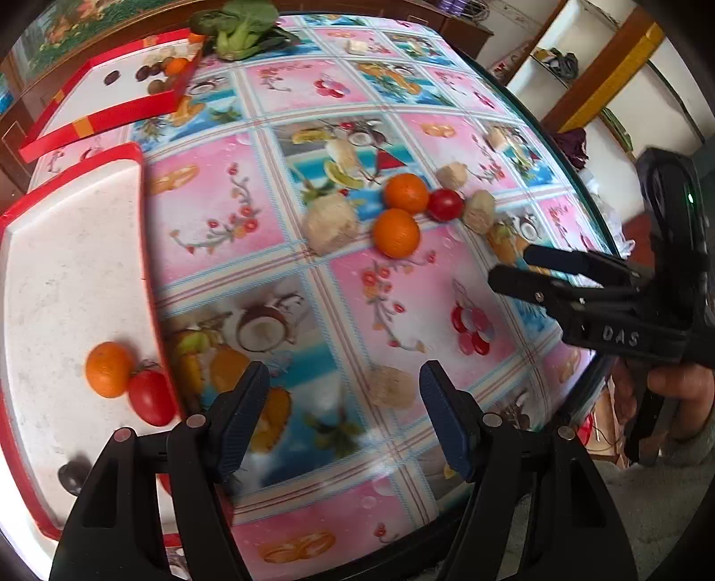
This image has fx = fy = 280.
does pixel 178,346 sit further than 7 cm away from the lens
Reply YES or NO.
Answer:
YES
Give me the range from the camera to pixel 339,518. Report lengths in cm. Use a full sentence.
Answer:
The distance between the lens and pixel 339,518 is 13.7 cm.
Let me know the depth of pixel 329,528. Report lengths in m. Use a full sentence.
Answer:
Pixel 329,528 lies at roughly 0.133 m from the camera.
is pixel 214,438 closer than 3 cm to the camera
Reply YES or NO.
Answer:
NO
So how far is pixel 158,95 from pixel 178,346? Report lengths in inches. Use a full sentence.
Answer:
The segment joining pixel 158,95 and pixel 178,346 has a length of 10.1 in.
